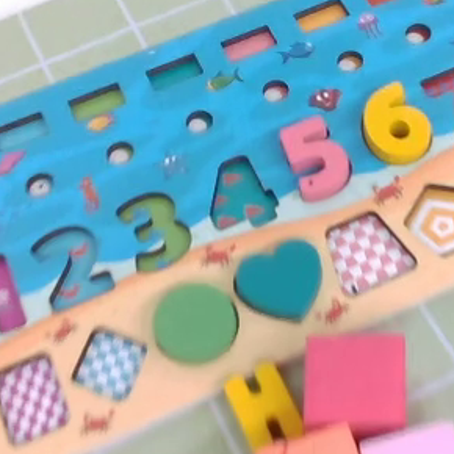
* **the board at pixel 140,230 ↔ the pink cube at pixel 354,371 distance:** 5 inches
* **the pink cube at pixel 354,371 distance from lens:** 14 inches
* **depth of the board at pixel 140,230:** 16 inches
